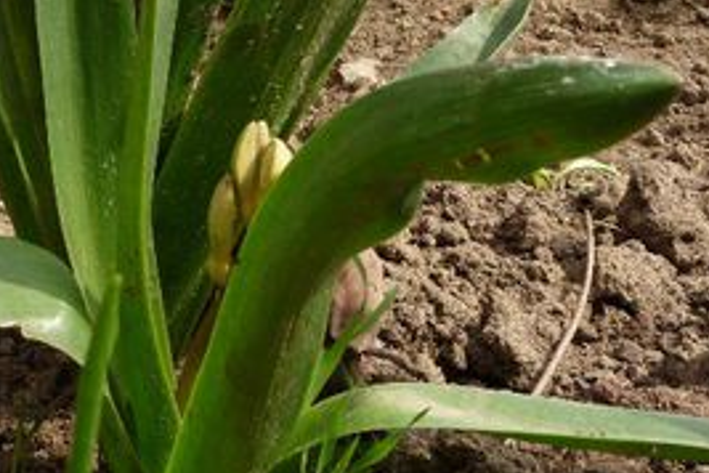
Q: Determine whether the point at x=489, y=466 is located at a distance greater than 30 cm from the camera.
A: Yes
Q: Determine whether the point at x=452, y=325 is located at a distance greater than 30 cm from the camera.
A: Yes
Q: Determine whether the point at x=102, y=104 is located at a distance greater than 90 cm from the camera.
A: No
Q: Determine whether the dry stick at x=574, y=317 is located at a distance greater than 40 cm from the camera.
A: Yes
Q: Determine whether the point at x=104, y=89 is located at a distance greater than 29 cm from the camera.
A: Yes
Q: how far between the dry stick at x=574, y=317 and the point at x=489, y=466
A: About 3.8 in
